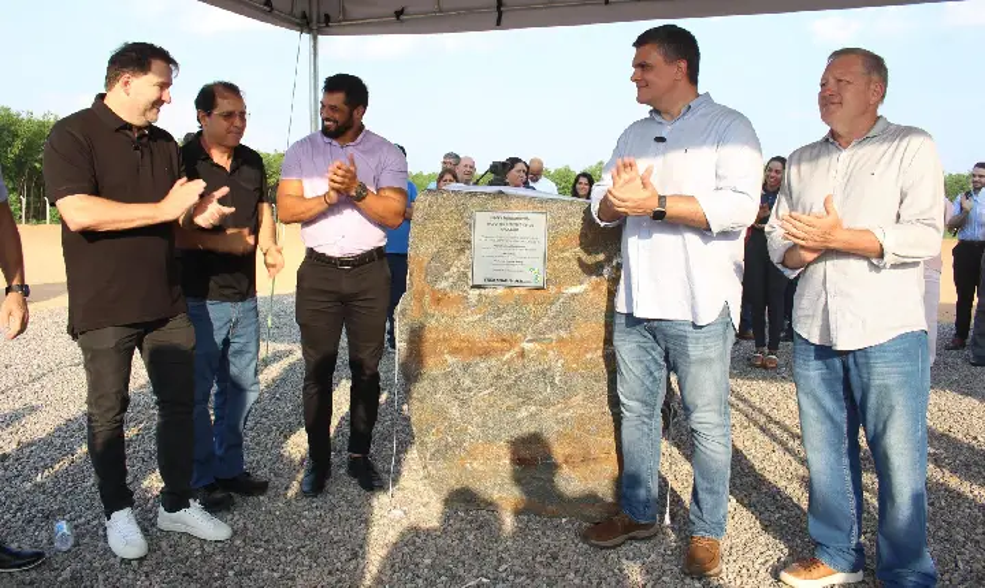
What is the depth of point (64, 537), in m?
3.44
